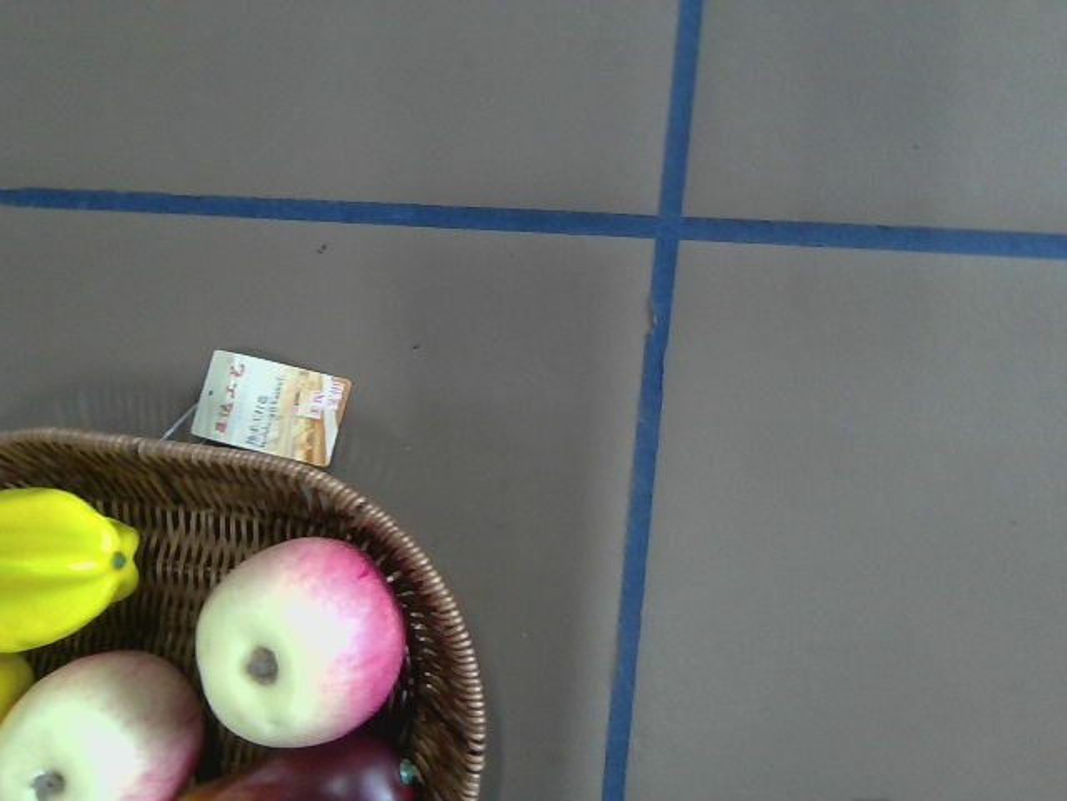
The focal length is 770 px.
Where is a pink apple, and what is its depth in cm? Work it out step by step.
Position in the image: (302, 624)
Endpoints: (254, 556), (343, 734)
Span in the image = sqrt((343 - 254)^2 + (734 - 556)^2) = 199 px
Actual span: about 7.6 cm
Depth = focal length * actual span / span in the image = 770 * 7.6 / 199 = 29.4 cm
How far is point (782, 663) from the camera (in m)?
0.33
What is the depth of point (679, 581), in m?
0.34
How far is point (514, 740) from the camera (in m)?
0.35
